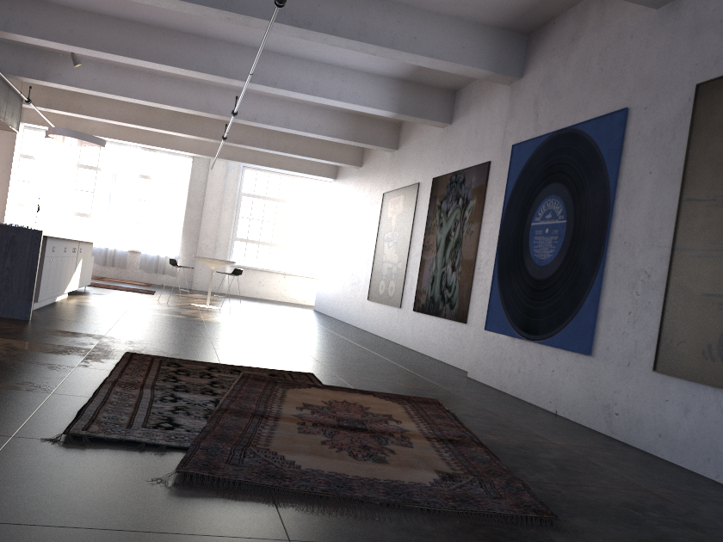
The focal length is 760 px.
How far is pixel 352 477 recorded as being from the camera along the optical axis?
11.3 ft

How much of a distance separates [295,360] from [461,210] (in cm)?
378

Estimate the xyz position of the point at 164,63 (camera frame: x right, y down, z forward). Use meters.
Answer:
(-2.70, -2.85, 10.57)

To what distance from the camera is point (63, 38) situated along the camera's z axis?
404 inches

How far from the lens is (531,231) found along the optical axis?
7.82 m

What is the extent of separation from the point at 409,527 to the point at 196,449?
44.5 inches

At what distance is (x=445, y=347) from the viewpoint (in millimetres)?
10385

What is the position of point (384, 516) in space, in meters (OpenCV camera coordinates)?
(0.09, 0.98, 3.02)

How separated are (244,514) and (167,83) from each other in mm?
11761

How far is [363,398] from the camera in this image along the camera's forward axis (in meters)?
5.83

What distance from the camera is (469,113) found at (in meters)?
10.9

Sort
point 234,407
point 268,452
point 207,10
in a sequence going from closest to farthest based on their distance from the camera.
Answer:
1. point 268,452
2. point 234,407
3. point 207,10

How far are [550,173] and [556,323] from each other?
1571 millimetres

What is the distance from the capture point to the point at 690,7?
580 centimetres

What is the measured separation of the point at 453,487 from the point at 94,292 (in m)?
12.0

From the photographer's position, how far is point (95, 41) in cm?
1035

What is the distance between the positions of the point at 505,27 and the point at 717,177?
4.08 meters

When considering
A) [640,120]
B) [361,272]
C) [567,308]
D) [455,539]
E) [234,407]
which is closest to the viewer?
[455,539]

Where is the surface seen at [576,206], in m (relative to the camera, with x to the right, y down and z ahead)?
(1.97, -0.59, 7.00)

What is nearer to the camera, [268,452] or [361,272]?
[268,452]

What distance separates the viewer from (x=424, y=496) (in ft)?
10.9

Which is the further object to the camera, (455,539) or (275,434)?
(275,434)

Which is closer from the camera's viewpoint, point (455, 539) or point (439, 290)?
point (455, 539)
